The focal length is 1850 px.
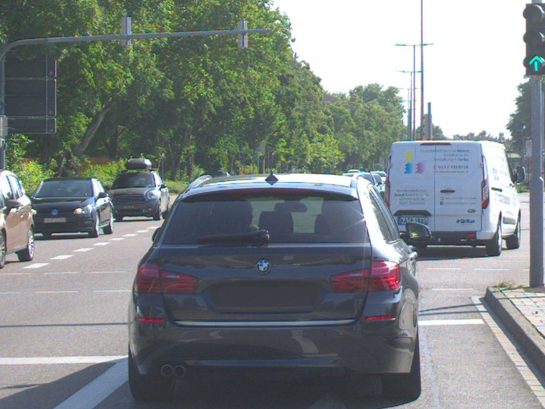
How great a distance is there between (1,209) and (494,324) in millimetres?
13255

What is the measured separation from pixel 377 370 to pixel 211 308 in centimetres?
102

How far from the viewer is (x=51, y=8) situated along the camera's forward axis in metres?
57.4

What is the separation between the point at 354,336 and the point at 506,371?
3083 millimetres

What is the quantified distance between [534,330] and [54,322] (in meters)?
5.15

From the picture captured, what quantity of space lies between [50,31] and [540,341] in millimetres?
45769

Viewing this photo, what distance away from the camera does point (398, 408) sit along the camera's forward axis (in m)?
11.6

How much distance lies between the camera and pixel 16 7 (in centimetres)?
5960

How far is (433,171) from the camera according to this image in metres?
30.5

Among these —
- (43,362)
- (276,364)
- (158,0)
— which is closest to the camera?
(276,364)

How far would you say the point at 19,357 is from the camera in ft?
49.6

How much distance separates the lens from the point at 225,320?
1078cm

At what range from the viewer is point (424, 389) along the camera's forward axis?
37.4 ft

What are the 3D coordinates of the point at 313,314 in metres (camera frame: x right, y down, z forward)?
(0.24, 0.63, 10.70)

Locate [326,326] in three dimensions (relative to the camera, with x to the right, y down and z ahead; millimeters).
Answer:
(315, 702, 10733)

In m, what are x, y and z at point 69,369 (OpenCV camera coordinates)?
(-1.55, 1.25, 14.24)

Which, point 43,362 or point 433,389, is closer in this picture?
point 433,389

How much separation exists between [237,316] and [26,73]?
52.9 m

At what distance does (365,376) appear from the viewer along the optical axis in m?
10.7

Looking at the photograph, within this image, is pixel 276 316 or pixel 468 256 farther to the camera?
pixel 468 256

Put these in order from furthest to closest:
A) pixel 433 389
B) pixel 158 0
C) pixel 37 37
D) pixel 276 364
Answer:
pixel 158 0 > pixel 37 37 > pixel 433 389 > pixel 276 364

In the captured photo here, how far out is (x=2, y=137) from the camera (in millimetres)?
60809
